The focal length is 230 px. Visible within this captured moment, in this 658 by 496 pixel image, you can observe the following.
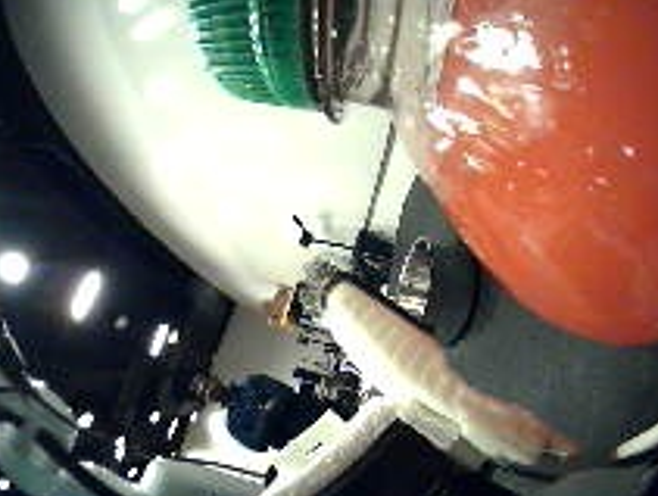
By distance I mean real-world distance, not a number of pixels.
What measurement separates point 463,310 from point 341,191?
990 mm

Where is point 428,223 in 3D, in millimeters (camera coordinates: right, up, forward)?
(284, 65, 656)

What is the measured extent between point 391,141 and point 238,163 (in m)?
0.864

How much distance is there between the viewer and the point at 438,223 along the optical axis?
0.575 metres

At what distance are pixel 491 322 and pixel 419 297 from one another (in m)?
0.209

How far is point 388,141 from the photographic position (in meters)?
0.876

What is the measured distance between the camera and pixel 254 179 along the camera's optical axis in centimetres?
135.1

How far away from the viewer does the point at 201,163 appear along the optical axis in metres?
1.366

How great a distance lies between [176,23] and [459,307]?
124.9cm

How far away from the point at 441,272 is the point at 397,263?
63.7cm

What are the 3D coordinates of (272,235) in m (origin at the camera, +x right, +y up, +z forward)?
(-0.457, 0.095, 1.938)

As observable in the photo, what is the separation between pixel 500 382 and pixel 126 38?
5.478 feet

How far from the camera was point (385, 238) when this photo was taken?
148.7 centimetres

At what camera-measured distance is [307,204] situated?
1410 millimetres

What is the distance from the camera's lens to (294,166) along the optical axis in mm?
1156

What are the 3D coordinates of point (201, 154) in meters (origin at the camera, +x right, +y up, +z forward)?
(-0.786, 0.557, 1.283)

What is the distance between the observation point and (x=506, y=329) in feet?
0.757

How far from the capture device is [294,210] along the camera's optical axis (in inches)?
59.43
